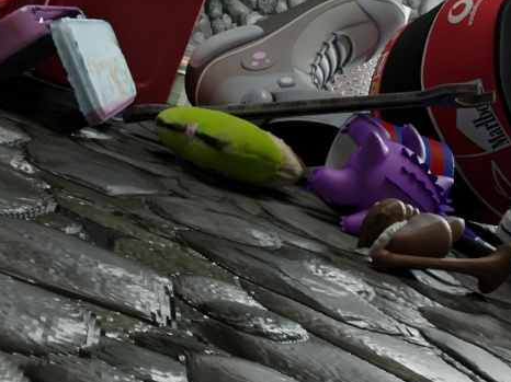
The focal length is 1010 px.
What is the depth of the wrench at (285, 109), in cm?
73.8
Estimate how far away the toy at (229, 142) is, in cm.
71.7
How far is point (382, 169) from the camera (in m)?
0.76
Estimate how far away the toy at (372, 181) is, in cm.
70.3
